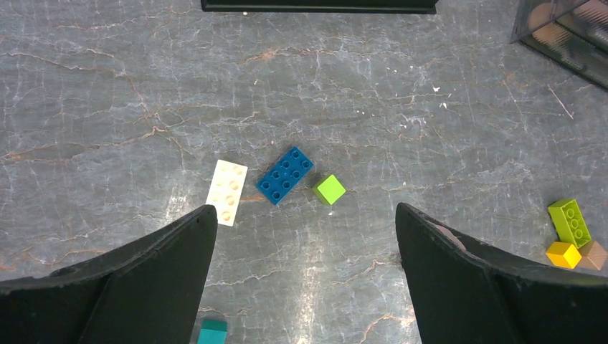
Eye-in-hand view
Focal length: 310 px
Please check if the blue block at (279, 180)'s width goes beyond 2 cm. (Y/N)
Y.
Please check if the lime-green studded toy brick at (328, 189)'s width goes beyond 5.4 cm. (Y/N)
N.
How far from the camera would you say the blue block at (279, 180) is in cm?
34.2 cm.
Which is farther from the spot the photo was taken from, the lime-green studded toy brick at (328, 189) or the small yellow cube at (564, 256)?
The small yellow cube.
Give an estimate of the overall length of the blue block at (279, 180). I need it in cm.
6.3 cm.
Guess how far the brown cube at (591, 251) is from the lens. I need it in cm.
42.9 cm.
